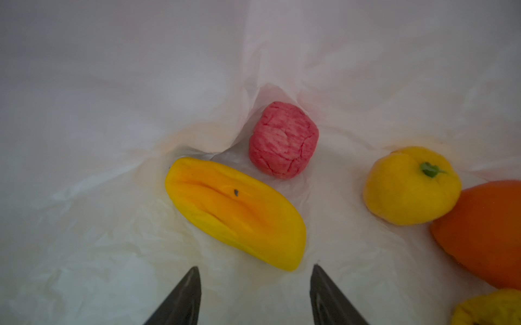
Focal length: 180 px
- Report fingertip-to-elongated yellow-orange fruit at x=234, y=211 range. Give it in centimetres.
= 5.6
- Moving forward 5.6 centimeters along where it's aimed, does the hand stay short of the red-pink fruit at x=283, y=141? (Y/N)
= Y
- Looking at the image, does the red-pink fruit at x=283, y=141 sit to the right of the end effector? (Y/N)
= Y
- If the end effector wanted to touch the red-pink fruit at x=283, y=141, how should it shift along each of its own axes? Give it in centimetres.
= right 2.3; up 3.8; forward 9.0
